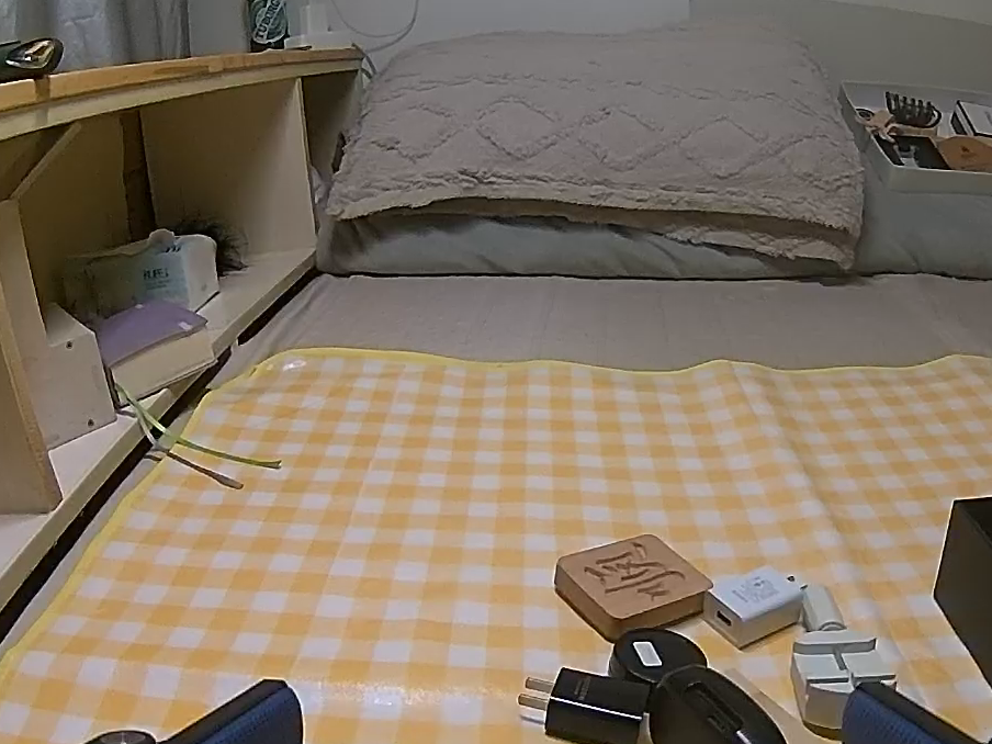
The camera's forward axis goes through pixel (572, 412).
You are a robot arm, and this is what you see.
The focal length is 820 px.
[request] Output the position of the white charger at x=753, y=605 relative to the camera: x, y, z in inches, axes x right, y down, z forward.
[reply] (4.0, 2.6, 17.6)
